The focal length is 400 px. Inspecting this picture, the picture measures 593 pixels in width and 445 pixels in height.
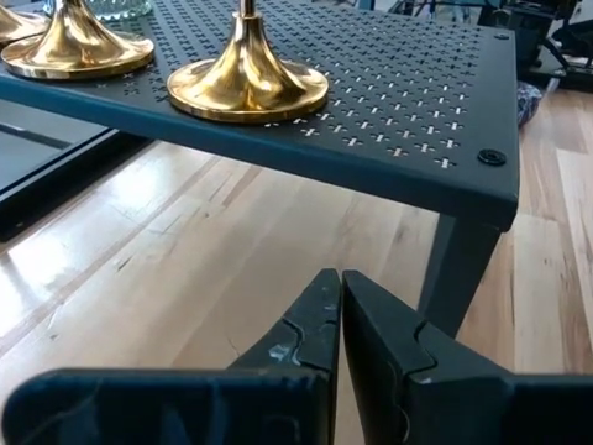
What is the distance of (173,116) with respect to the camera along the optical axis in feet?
0.493

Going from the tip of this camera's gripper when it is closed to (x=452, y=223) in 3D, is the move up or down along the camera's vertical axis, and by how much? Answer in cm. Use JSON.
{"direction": "up", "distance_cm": 2.0}

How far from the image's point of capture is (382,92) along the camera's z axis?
175mm

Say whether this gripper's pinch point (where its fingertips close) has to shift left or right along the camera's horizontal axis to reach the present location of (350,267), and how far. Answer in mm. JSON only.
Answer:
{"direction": "right", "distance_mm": 25}

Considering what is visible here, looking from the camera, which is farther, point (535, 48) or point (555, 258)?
point (535, 48)

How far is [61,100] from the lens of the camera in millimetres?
167

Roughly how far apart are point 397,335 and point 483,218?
0.071m

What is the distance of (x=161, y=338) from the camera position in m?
0.230

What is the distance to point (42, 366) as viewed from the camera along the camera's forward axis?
21.3 cm

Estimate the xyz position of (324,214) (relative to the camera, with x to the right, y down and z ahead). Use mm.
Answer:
(22, -6, 324)

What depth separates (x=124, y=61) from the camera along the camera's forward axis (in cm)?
17.8

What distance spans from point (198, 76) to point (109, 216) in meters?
0.194

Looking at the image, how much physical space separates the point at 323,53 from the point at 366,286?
0.159m

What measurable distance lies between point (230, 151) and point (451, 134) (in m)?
0.081

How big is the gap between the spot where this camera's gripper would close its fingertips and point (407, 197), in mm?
42

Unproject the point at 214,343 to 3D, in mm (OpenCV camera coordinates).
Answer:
(-47, 69, 228)

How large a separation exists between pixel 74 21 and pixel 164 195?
17.5cm

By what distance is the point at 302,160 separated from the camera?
137 mm

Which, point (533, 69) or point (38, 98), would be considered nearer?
point (38, 98)

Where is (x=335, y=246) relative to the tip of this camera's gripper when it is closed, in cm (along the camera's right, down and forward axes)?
(1.6, -0.3, 18.5)

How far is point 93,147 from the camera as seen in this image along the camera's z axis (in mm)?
355

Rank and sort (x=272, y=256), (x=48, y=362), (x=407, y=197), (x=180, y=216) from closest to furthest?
1. (x=407, y=197)
2. (x=48, y=362)
3. (x=272, y=256)
4. (x=180, y=216)

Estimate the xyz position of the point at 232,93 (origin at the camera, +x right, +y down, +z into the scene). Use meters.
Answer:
(-0.023, -0.047, 0.145)

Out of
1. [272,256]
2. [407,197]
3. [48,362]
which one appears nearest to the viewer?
[407,197]

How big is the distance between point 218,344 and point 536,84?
0.574 meters

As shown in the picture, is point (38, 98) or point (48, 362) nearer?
point (38, 98)

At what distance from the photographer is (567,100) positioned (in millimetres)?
529
